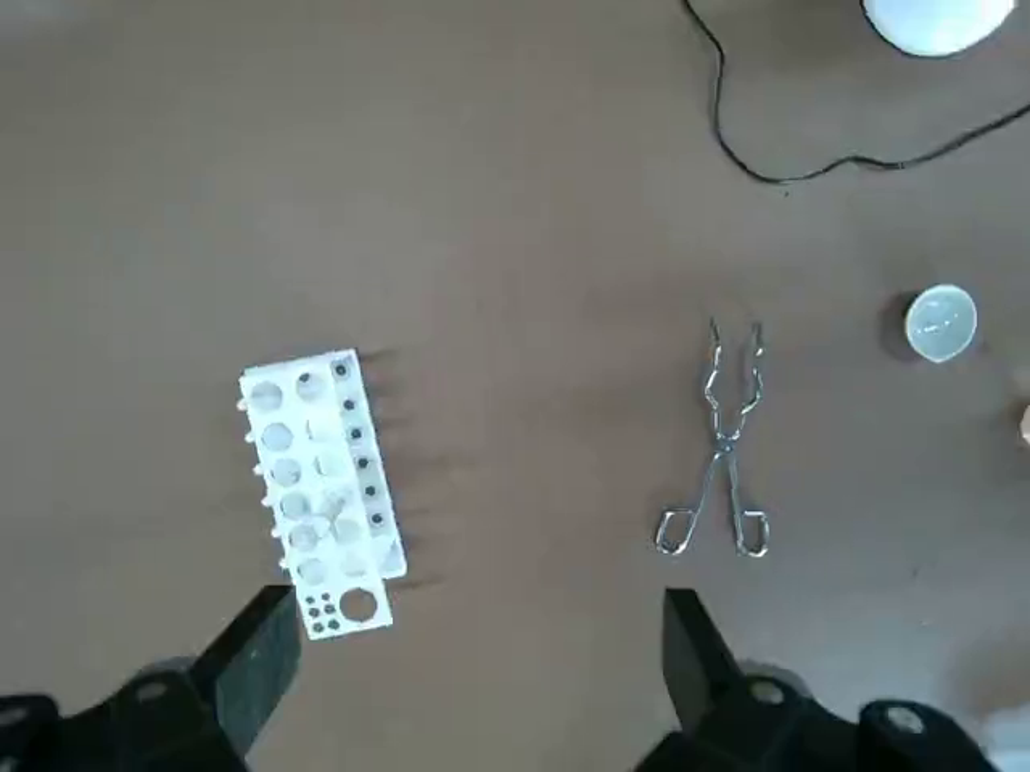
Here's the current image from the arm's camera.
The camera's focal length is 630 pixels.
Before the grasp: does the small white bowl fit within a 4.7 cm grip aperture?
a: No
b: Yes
a
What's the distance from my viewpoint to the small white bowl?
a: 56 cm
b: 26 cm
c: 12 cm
a
